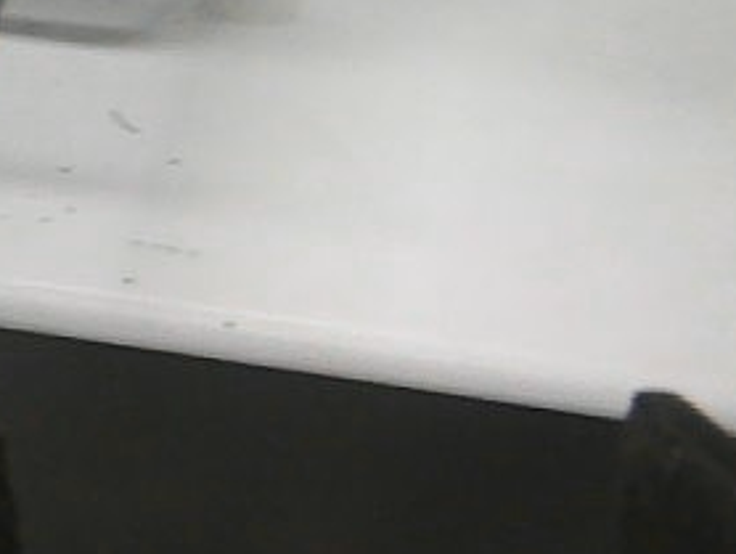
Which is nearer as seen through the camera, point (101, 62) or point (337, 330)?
point (337, 330)

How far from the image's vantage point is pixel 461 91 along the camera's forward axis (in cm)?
37.7

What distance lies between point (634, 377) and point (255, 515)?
739mm

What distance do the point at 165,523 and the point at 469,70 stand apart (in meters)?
0.747

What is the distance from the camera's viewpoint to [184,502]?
105.9 cm

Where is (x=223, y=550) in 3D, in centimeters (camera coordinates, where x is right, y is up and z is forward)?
(-11.4, -21.3, 104.6)

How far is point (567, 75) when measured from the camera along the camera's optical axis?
37.7 cm

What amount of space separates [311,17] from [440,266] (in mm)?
87

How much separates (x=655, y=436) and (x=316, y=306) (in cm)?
25.5

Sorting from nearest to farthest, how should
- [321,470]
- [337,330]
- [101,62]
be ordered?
[337,330] < [101,62] < [321,470]

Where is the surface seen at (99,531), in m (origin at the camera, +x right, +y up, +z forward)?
(-0.215, -0.201, 1.056)

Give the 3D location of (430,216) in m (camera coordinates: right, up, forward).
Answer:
(0.017, 0.017, 0.366)

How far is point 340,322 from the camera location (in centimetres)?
35.7

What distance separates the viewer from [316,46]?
0.384m

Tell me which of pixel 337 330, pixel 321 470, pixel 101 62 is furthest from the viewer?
pixel 321 470

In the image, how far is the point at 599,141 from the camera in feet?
1.214

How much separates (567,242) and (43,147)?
0.153 meters

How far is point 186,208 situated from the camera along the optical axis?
1.211 ft

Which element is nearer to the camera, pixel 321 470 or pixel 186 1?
pixel 186 1

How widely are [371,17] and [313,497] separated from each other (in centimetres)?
71.6

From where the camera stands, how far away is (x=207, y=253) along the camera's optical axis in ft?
1.196

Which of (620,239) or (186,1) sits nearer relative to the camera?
(620,239)

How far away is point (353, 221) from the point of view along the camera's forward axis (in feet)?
1.200
